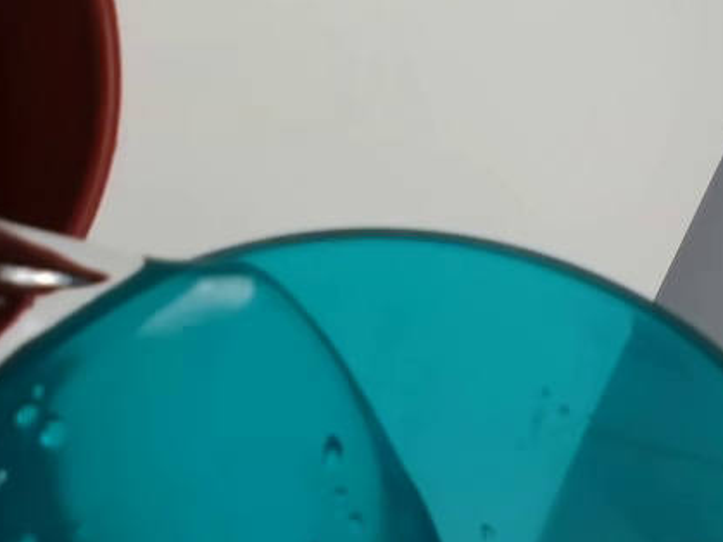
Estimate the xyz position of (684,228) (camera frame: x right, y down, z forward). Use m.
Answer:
(0.151, -0.020, 0.495)

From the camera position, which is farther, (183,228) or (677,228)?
(677,228)

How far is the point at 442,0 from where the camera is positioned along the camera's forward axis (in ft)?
1.05

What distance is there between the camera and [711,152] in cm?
50.3

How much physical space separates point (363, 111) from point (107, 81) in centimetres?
16.8

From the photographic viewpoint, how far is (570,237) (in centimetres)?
40.9

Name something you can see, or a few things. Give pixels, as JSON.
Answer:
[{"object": "teal cup", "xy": [366, 491]}]

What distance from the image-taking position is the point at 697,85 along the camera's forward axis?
1.563 ft

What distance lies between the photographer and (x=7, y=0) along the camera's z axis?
0.472 feet

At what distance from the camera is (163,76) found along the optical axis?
0.796ft

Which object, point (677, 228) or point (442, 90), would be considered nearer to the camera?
point (442, 90)

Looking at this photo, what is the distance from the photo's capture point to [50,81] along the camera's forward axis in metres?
0.14

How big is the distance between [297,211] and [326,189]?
0.51 inches

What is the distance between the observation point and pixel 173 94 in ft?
0.81

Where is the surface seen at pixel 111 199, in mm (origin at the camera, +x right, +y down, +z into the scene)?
(-56, -16, 237)

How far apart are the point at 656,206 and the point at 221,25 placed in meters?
0.27

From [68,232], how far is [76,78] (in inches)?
0.82

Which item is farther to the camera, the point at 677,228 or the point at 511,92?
the point at 677,228
